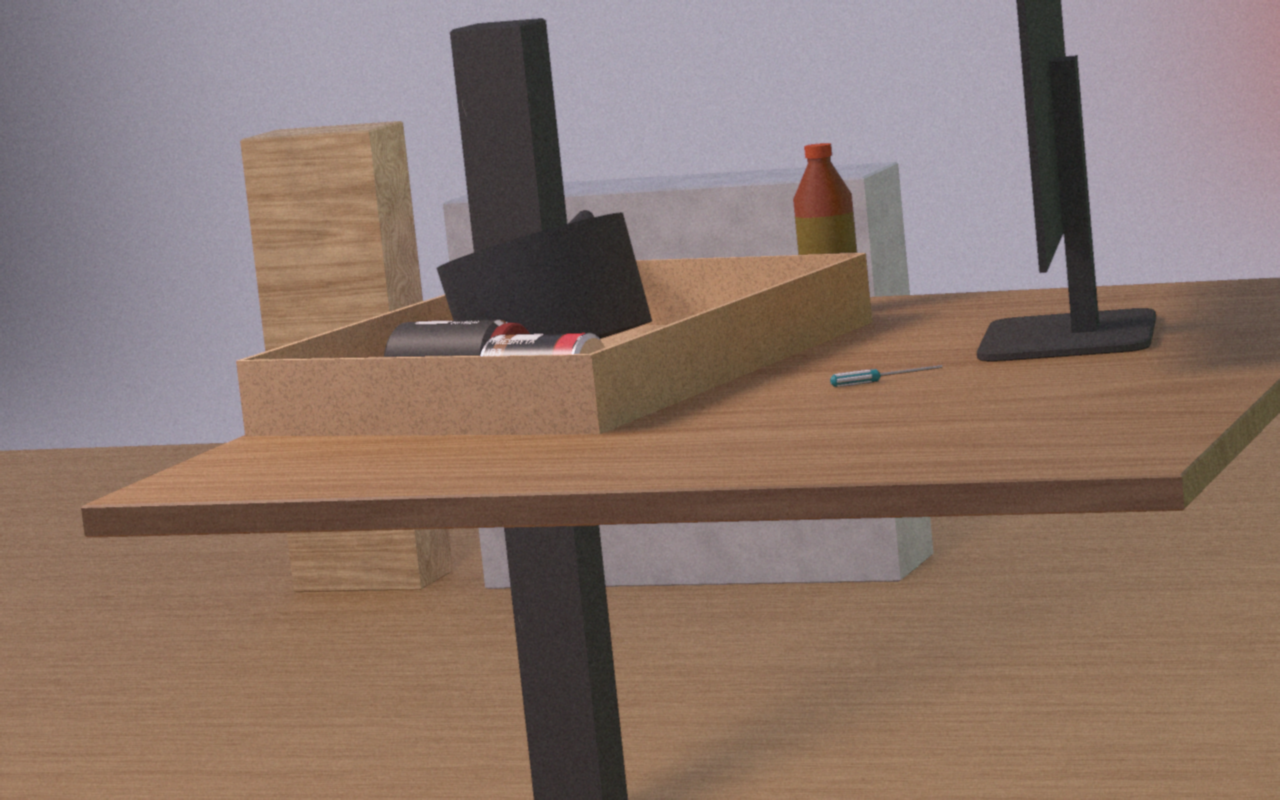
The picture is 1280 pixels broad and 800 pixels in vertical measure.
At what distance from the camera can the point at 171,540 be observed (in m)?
7.905

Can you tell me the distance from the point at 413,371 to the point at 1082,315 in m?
0.673

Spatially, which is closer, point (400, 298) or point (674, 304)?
point (674, 304)

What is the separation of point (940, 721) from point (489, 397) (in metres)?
2.472

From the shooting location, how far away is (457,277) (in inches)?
144.03

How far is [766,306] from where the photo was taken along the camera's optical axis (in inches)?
144.22

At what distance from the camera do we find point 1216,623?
20.360 ft

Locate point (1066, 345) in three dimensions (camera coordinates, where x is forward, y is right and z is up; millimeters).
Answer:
(3535, 415, 53)

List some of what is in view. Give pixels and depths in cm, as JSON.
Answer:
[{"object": "pot", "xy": [553, 280], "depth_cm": 362.0}]

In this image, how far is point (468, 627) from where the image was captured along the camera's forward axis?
6.762 m

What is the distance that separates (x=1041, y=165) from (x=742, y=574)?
139.65 inches

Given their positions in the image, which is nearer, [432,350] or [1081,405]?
[1081,405]

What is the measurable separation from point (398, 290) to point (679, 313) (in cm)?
314.0

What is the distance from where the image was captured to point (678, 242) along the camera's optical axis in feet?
22.302

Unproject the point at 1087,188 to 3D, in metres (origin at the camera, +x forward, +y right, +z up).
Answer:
(3.614, 0.445, 0.210)

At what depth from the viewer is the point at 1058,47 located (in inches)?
147.20

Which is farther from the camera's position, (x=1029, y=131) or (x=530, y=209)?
(x=530, y=209)

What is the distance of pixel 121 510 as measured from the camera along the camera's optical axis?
325.8 cm
